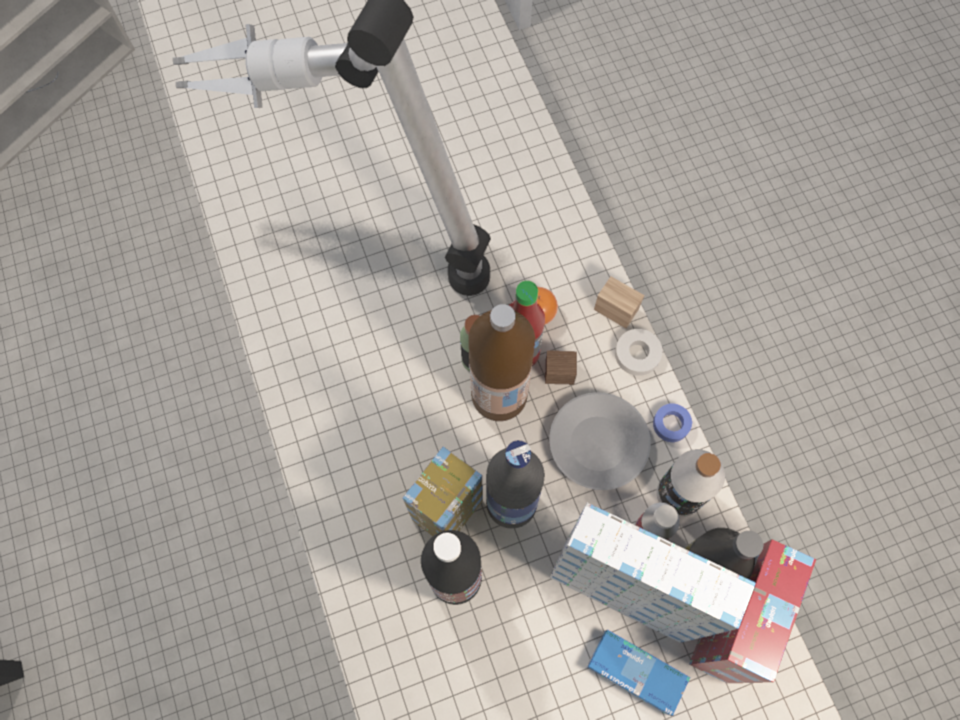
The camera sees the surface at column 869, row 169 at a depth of 2.25m.
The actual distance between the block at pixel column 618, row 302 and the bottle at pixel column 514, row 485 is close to 0.40m.
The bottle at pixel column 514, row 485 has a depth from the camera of 1.11m.
